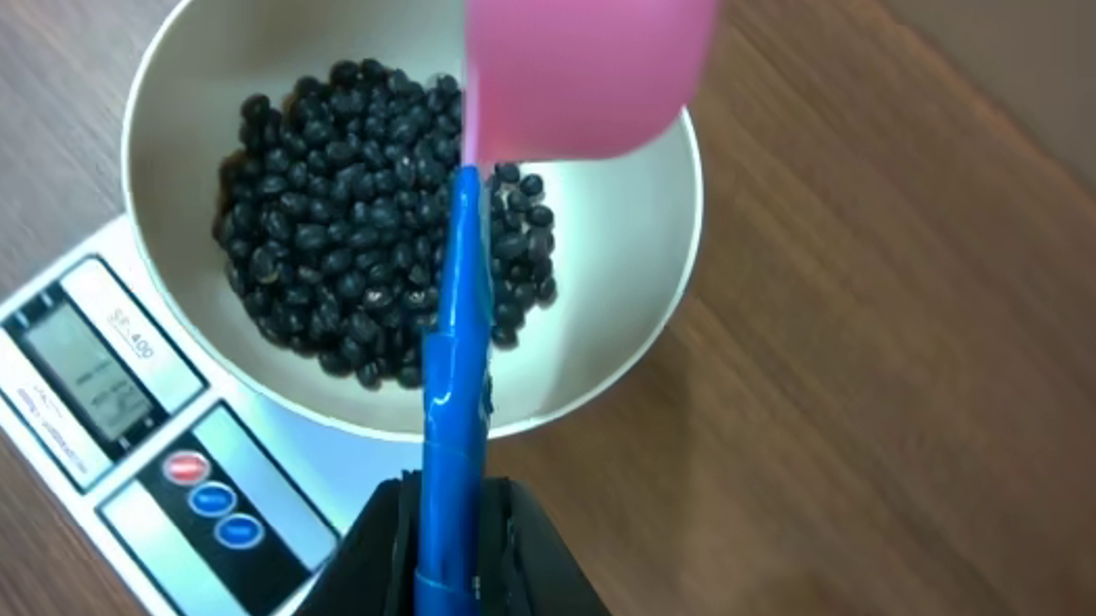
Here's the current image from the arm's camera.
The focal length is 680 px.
### The small white digital scale at pixel [209, 487] to the display at pixel [113, 401], how far?
Options: 12 mm | 23 mm | 89 mm | 46 mm
46 mm

### Hey, how wide's the display at pixel [113, 401]?
19 mm.

### Tell me the actual length of the display at pixel [113, 401].
Options: 19 mm | 31 mm | 12 mm | 50 mm
50 mm

